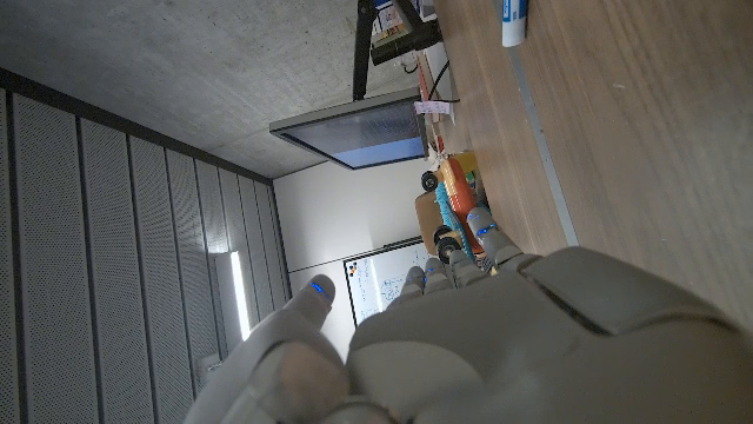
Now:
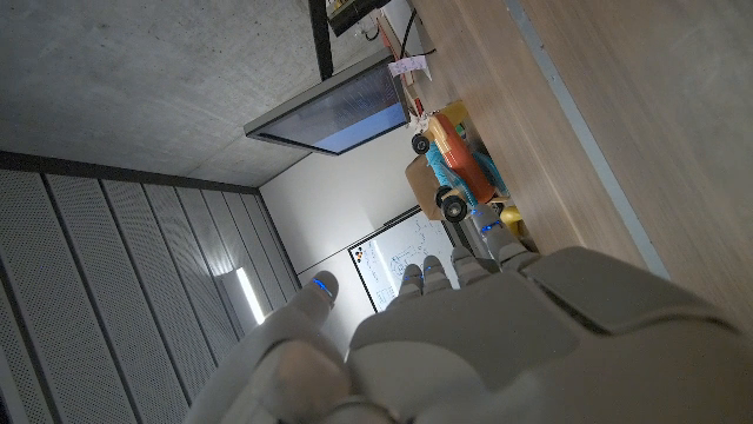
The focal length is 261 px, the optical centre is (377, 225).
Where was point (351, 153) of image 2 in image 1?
[366, 171]
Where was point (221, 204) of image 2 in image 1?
[234, 186]
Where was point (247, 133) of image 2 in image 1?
[272, 130]
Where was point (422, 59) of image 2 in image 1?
[447, 105]
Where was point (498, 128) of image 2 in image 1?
[499, 187]
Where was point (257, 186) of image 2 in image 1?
[271, 178]
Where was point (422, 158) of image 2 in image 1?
[432, 194]
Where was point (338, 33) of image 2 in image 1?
[376, 63]
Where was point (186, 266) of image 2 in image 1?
[185, 238]
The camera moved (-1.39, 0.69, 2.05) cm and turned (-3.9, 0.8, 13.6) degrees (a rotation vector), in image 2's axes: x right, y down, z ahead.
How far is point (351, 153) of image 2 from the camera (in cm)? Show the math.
In image 1: (366, 171)
Lens distortion: small
Without the rotation = (366, 171) rotated by (3.9, -0.8, -13.6) degrees = (347, 157)
Shift in x = 347 - 351 = -4 px, too small to triangulate
Estimated depth ≈ 235.1 cm
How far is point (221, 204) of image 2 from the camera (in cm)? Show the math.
In image 1: (234, 186)
Lens distortion: small
Without the rotation = (234, 186) rotated by (3.9, -0.8, -13.6) degrees = (221, 203)
Shift in y = 203 - 204 = -1 px, too small to triangulate
Estimated depth ≈ 204.1 cm
